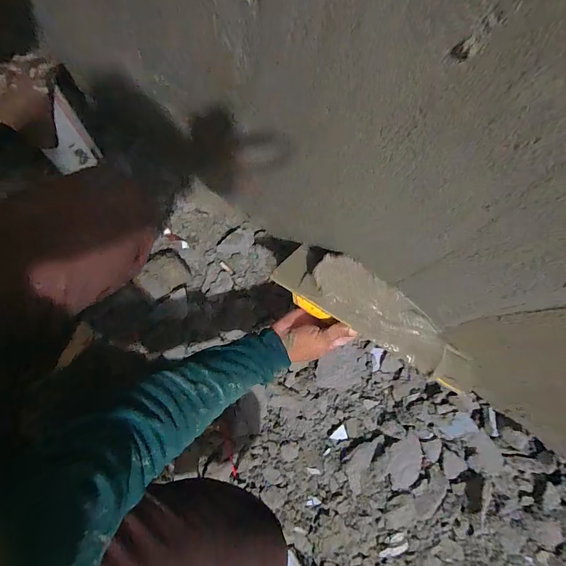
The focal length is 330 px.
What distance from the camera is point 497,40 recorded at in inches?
5.76

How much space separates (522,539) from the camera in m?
0.55

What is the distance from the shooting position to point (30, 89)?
0.51 meters

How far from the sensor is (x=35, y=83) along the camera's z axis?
517mm

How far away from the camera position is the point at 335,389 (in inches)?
23.94

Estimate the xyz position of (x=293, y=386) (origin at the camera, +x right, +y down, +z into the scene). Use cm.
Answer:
(1.9, 19.1, 60.8)

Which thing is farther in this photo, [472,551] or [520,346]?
[520,346]

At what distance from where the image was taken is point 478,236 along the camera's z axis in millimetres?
264

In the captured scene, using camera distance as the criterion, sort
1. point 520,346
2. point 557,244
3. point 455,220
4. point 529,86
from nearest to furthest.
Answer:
1. point 529,86
2. point 557,244
3. point 455,220
4. point 520,346

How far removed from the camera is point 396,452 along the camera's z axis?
568 millimetres

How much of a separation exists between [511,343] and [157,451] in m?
0.72

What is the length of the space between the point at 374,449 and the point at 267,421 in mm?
194

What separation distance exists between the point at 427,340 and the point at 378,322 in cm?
6.4

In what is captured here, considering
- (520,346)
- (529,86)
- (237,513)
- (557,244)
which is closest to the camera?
(529,86)

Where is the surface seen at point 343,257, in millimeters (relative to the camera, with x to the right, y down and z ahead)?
(83, -35, 456)

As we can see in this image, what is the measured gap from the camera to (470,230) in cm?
26.4

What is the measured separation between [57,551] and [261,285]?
469 millimetres

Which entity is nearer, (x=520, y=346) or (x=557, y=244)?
(x=557, y=244)

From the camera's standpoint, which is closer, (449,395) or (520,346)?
(449,395)

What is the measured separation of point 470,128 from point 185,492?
1.465 feet

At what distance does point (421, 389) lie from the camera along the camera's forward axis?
0.61 metres

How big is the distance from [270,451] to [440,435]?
305 mm

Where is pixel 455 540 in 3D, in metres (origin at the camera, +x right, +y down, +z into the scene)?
(0.292, 0.436, 0.557)
